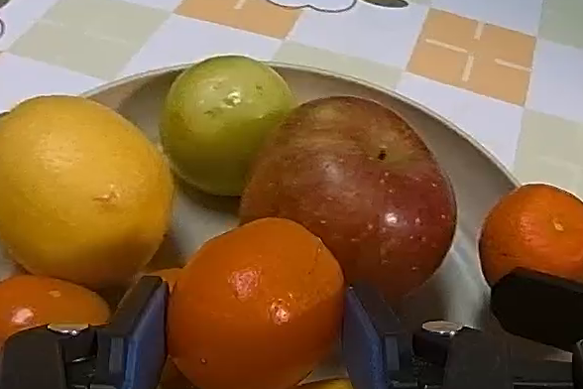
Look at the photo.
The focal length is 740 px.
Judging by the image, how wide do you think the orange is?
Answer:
1.5 inches
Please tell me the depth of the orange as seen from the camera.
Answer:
5.4 inches
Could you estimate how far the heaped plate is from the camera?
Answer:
10.0 inches
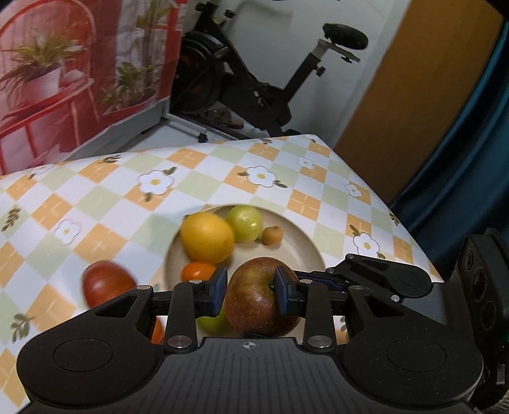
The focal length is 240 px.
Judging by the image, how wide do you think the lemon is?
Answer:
2.5 inches
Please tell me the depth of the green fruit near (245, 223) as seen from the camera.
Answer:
11.3 inches
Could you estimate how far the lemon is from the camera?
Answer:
9.7 inches
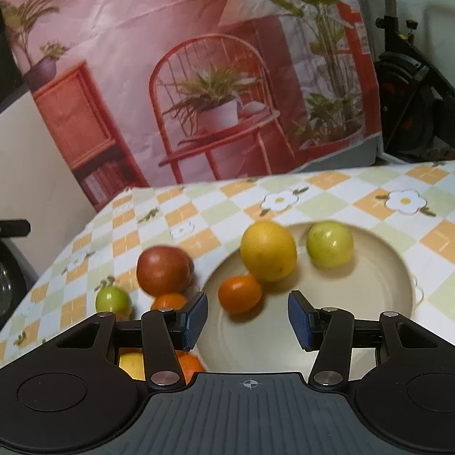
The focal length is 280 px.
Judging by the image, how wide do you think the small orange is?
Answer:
1.6 inches
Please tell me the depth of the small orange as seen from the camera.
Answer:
9.6 inches
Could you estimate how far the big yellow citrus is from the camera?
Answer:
9.8 inches
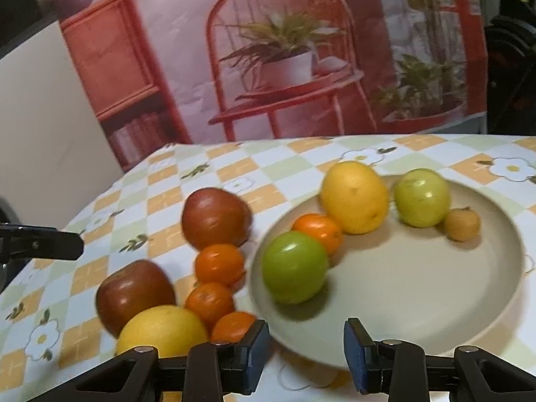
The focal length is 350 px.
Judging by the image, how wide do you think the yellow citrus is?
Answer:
2.3 inches
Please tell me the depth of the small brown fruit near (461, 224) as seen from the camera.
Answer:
9.4 inches
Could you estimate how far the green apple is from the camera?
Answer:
8.8 inches
